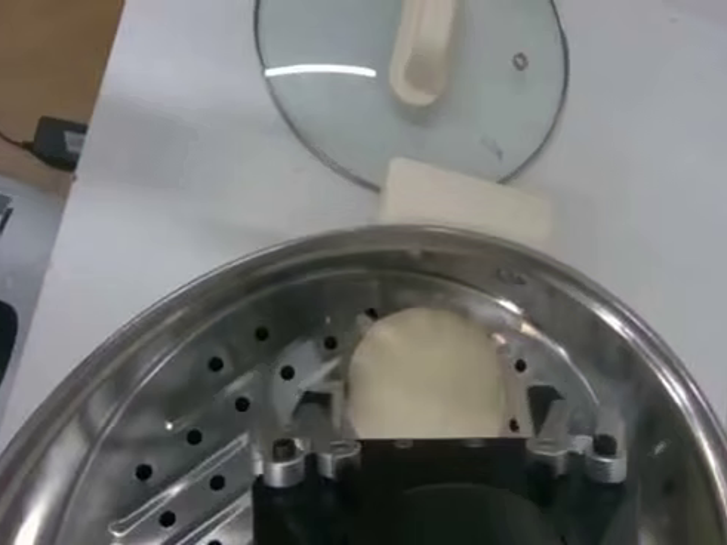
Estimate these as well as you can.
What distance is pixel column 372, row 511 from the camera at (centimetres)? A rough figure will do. 13 cm
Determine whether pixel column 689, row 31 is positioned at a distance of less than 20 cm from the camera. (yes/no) no
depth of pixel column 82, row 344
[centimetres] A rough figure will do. 37 cm
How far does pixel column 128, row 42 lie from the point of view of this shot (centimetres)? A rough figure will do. 41 cm
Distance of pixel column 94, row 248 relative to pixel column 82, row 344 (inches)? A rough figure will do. 3 in
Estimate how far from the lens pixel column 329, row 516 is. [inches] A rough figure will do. 5 in
